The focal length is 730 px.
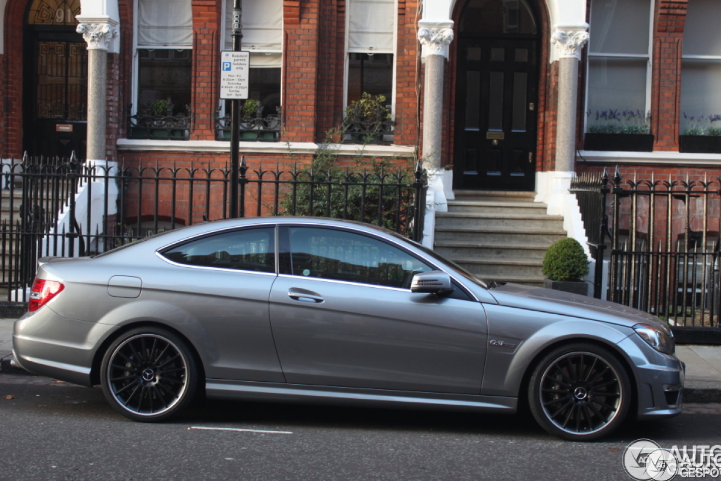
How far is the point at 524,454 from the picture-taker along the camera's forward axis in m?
4.82

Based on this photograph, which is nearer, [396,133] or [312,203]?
[312,203]

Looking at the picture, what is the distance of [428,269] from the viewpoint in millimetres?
5337

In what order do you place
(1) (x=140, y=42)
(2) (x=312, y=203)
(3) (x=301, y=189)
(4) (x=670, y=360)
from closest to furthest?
(4) (x=670, y=360) < (2) (x=312, y=203) < (3) (x=301, y=189) < (1) (x=140, y=42)

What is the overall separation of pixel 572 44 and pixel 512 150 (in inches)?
79.5

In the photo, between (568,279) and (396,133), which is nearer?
(568,279)

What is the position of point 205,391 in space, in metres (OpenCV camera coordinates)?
(-1.12, 1.09, 5.28)

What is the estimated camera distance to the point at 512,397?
5.09 metres

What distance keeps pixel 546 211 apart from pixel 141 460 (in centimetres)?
854

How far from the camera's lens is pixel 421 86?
40.4ft

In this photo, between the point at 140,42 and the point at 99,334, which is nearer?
the point at 99,334

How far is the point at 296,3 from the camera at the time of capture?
40.3 feet

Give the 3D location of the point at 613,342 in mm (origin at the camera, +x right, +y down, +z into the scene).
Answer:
(1732, 700, 5036)

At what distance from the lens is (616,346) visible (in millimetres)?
5040

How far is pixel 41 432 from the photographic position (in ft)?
16.7

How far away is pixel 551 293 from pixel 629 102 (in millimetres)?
8290

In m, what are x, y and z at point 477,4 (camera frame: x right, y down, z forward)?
(2.01, -4.06, 12.63)

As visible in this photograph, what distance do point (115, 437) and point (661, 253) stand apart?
644cm

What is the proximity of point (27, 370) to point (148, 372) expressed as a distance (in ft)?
3.09

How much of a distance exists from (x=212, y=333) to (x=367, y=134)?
7803 millimetres

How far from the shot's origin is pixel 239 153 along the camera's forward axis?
493 inches

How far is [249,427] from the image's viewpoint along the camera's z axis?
209 inches

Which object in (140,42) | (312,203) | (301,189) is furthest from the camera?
(140,42)
